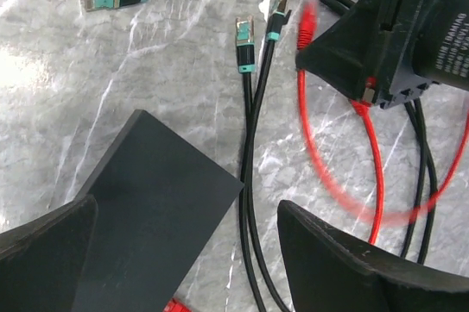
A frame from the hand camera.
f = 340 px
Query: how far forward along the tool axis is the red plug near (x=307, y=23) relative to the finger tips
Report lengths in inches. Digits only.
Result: 8.1
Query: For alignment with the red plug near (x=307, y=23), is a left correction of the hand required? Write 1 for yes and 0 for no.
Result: 0
